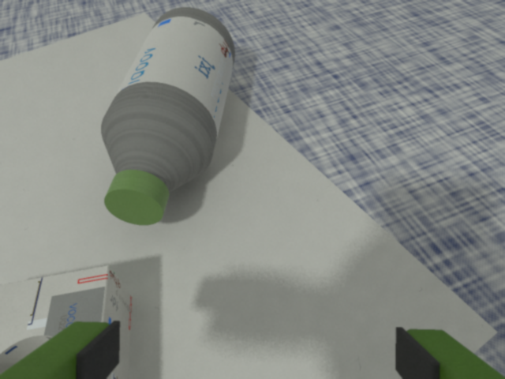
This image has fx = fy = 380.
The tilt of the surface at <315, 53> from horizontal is 0°.
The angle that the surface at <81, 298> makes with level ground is 0°.
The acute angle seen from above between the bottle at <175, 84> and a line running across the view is 85°.
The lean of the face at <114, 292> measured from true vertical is 0°.
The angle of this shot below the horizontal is 49°.
